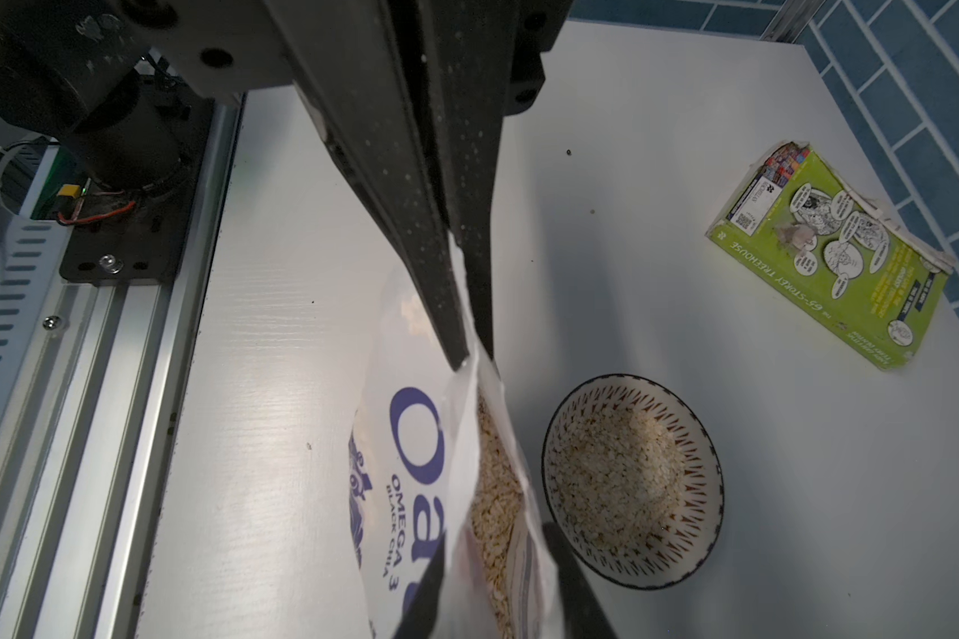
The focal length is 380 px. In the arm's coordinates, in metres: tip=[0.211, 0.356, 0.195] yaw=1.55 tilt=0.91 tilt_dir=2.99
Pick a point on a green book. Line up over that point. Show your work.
Green book: pixel (825, 252)
Where the gripper would land: (449, 523)
Gap right in the picture ~ 0.330 m
Gap up in the picture ~ 0.209 m
Picture right, in the arm's axes = (cos(yaw), sin(yaw)) = (cos(1.55), sin(1.55)) = (0.021, 1.000)
Picture up, in the arm's axes = (-sin(yaw), cos(yaw)) = (-1.000, 0.021)
Move = gap right * picture right + gap up * picture up = 0.330 * (0.021, 1.000) + 0.209 * (-1.000, 0.021) = (-0.202, 0.334) m
Target = tip + move = (0.211, 0.356) + (-0.202, 0.334) = (0.009, 0.690) m
Length of the move = sqrt((-0.202)**2 + 0.334**2) = 0.390 m
Lined up before moving (within 0.02 m)? 0.390 >= 0.02, so no
